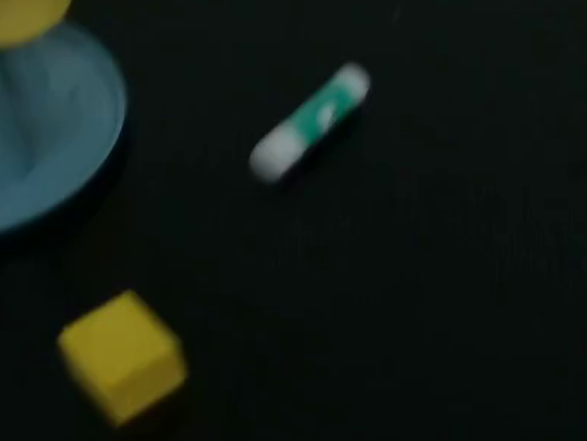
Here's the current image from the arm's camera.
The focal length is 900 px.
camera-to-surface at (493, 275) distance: 44.2 cm.
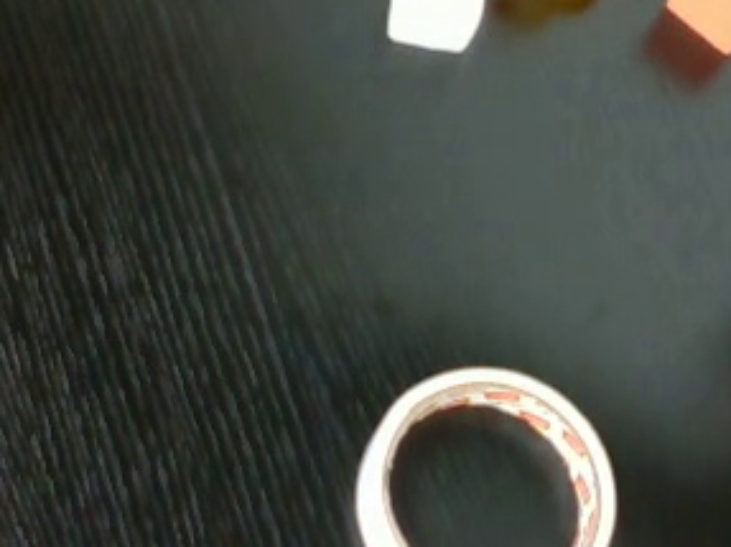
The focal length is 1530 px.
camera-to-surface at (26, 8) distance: 59.7 cm.
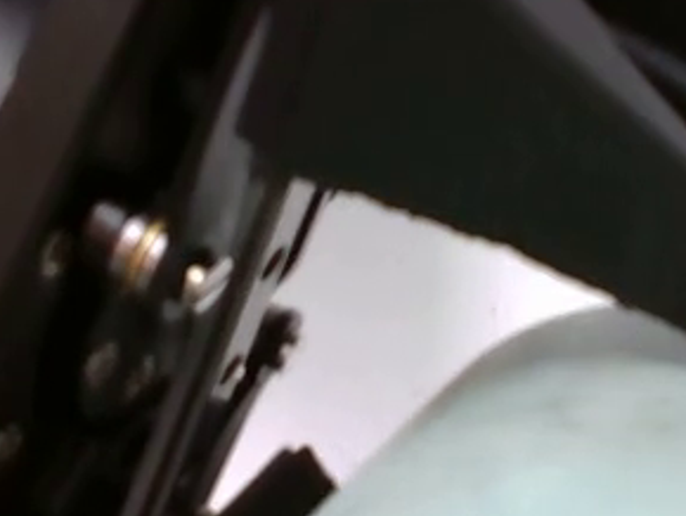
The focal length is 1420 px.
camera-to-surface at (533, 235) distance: 12.2 cm.
